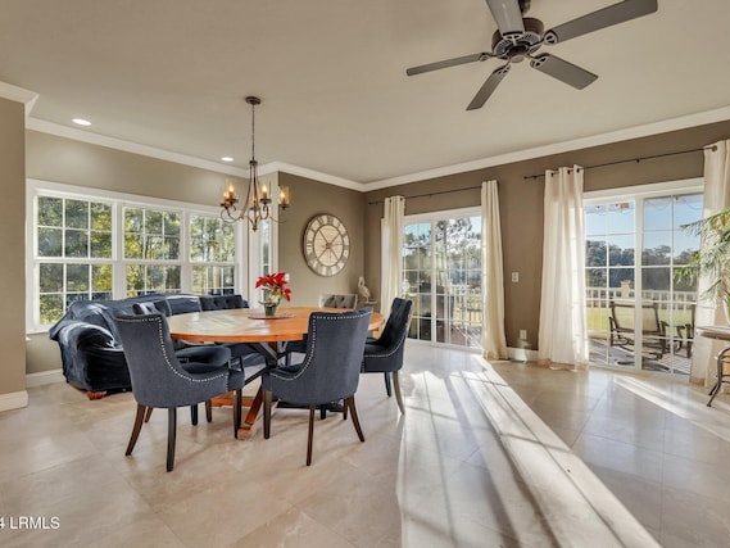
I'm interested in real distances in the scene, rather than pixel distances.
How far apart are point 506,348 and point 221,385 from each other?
380 cm

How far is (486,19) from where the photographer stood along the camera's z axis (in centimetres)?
232

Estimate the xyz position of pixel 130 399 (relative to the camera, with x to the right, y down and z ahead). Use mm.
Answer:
(-2129, 1140, 3422)

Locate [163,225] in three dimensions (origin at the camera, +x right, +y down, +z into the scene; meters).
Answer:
(-2.59, -0.63, 4.86)

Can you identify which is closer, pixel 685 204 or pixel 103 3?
pixel 103 3

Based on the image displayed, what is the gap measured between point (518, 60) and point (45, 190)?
15.0 feet

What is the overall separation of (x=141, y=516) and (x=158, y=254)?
3713 mm

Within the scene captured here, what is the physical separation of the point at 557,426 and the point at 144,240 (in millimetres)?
4835

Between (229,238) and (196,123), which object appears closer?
(196,123)

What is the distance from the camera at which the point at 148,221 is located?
186 inches

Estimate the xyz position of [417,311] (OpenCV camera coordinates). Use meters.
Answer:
(0.86, 0.61, 6.13)

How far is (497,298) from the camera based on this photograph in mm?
4981

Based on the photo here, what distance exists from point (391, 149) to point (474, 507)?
399cm

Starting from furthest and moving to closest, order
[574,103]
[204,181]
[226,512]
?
[204,181] > [574,103] > [226,512]

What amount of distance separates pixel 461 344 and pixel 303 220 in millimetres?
2999

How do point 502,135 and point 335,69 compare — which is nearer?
point 335,69

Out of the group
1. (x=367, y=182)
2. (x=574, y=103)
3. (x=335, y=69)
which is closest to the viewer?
(x=335, y=69)

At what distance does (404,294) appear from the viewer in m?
6.14

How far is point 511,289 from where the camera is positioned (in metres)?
5.03

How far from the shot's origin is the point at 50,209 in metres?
4.00

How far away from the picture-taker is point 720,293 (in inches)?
130

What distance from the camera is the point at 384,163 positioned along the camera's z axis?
5357 millimetres

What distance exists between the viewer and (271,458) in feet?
7.55
